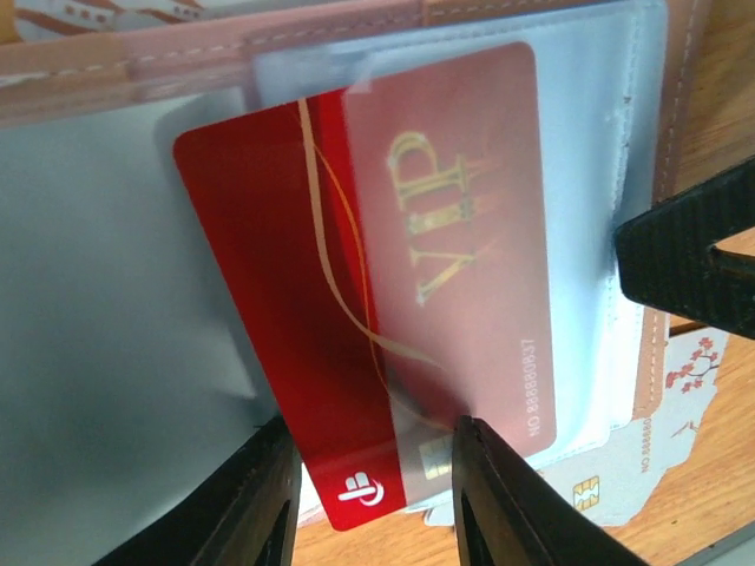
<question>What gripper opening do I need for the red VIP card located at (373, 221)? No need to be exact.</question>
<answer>~6cm</answer>
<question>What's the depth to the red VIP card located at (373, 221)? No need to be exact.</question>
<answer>~7cm</answer>
